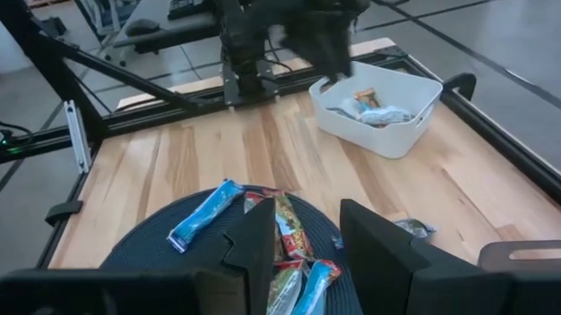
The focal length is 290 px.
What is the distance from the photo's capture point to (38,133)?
68.8 cm

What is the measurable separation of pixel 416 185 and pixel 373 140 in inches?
3.85

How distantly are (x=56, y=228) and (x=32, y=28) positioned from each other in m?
0.349

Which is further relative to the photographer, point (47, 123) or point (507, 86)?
point (47, 123)

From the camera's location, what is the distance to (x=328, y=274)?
32.9 cm

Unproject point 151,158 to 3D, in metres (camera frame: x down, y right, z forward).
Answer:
(0.003, -0.260, 0.586)

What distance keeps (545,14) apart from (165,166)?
12.339 ft

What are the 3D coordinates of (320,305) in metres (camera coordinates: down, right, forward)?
(0.160, 0.043, 0.311)

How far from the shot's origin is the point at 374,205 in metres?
0.421

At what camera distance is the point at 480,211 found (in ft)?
1.269

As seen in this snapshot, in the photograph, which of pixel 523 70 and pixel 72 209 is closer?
pixel 72 209

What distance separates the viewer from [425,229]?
35.5 cm

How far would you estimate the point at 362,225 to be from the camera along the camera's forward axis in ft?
0.268

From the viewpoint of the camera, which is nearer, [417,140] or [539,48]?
[417,140]

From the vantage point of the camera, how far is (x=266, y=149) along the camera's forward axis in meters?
0.551

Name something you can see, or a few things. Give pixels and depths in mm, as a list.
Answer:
- white bin (378, 131): 459 mm

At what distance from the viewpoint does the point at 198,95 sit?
70.9cm

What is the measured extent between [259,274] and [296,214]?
0.365 meters
